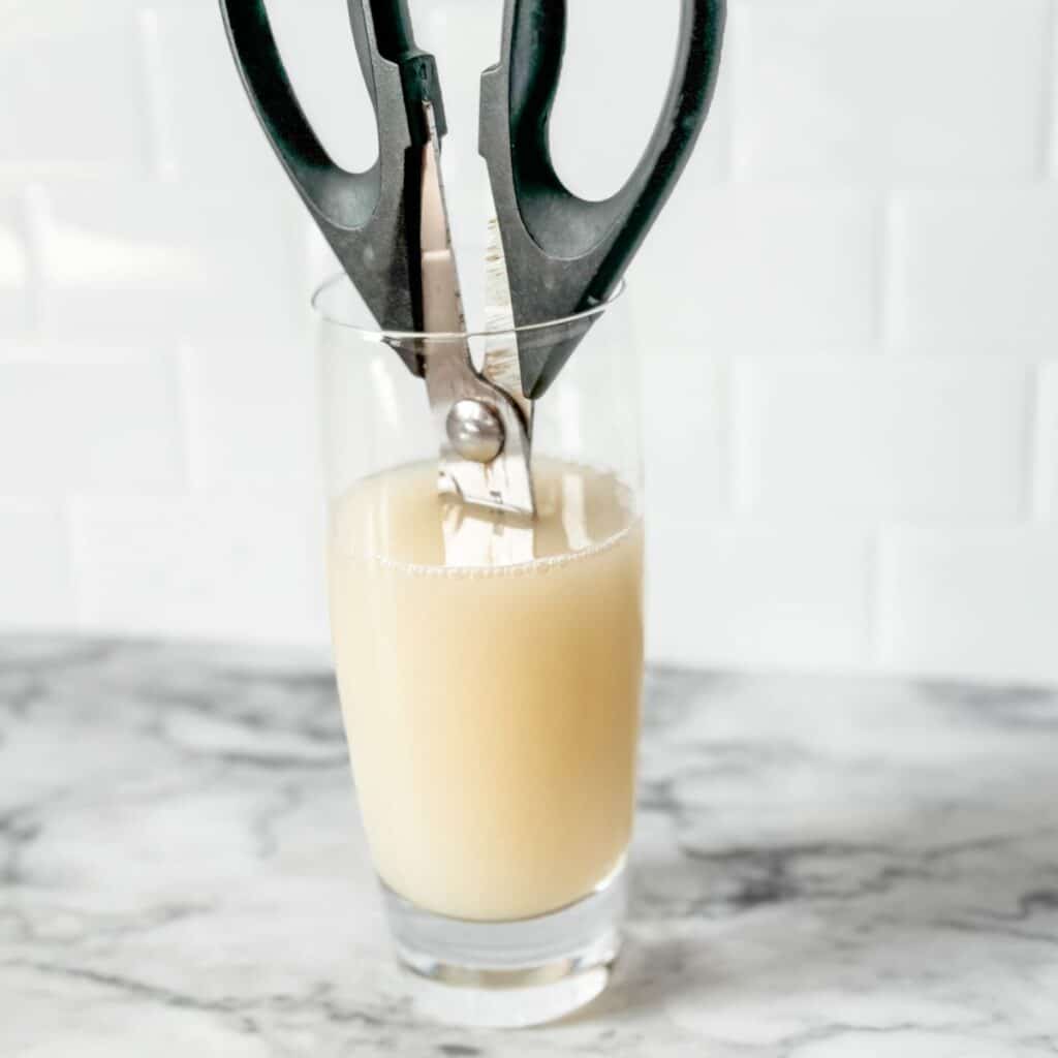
Tell me the width of the glass tumbler at (488,667) in the real world. (Unit: cm)
6.4 centimetres
Compute the real length of the glass tumbler at (488,667). (Unit: cm)
14.5 centimetres
open gripper how much for the scissor pivot screw at (475,431) (cm)?
1.4 centimetres
What's the biggest dimension of the thick glass bottom at (510,960) (cm)?
4.7 centimetres
